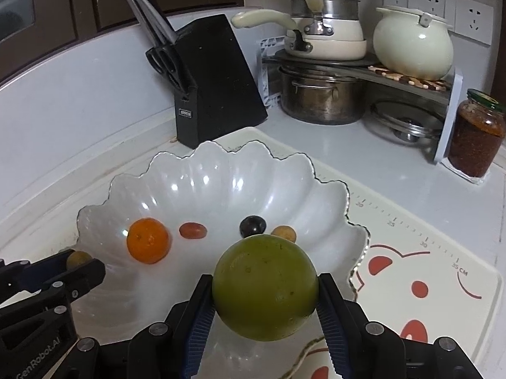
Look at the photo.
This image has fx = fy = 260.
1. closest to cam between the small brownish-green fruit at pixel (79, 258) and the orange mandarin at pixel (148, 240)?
Of the small brownish-green fruit at pixel (79, 258) and the orange mandarin at pixel (148, 240), the lower depth value goes to the small brownish-green fruit.
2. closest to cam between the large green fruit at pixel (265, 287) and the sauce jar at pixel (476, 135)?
Of the large green fruit at pixel (265, 287) and the sauce jar at pixel (476, 135), the lower depth value goes to the large green fruit.
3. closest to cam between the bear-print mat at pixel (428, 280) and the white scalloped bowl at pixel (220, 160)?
Of the bear-print mat at pixel (428, 280) and the white scalloped bowl at pixel (220, 160), the lower depth value goes to the bear-print mat.
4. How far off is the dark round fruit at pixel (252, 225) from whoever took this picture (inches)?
The range from the camera to the dark round fruit at pixel (252, 225) is 10.3 inches.
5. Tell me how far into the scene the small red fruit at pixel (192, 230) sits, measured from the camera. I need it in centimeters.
The camera sees the small red fruit at pixel (192, 230) at a depth of 27.1 centimeters.
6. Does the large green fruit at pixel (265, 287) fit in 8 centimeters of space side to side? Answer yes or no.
yes
